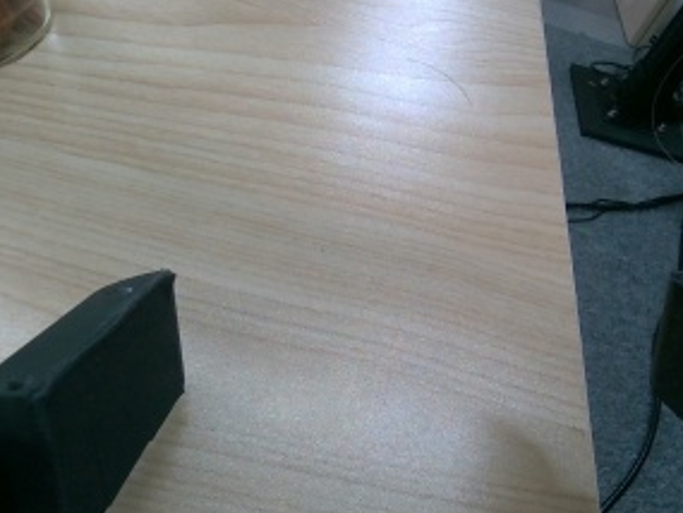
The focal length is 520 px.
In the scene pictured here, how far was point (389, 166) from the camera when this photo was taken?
0.493 ft

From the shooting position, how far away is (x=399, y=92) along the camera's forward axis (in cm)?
17.1

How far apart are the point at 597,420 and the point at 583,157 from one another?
63.1 centimetres

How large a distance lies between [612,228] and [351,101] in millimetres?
1045

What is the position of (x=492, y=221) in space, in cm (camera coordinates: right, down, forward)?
(4.3, -1.0, 14.4)

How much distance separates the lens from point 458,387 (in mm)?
114

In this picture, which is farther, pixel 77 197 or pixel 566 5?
pixel 566 5

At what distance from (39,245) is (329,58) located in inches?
4.17

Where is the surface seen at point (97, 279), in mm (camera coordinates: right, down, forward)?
(-53, 5, 116)

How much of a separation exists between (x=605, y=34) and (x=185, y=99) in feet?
5.659

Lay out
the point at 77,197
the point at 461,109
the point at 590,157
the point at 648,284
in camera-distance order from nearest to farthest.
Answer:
1. the point at 77,197
2. the point at 461,109
3. the point at 648,284
4. the point at 590,157

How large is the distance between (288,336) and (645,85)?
1358mm

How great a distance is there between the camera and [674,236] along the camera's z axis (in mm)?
1063

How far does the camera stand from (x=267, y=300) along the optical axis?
12.0 cm

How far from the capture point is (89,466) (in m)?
0.064

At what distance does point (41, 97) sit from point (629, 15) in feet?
6.103

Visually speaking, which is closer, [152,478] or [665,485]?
[152,478]

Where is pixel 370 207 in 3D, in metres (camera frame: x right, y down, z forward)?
(0.008, -0.013, 0.140)

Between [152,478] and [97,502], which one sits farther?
[152,478]

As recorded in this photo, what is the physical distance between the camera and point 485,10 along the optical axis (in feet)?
0.694

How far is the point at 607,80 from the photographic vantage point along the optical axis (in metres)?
1.332

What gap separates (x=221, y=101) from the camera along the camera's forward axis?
0.507 ft

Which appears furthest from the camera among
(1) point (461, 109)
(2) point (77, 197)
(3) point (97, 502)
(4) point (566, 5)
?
(4) point (566, 5)
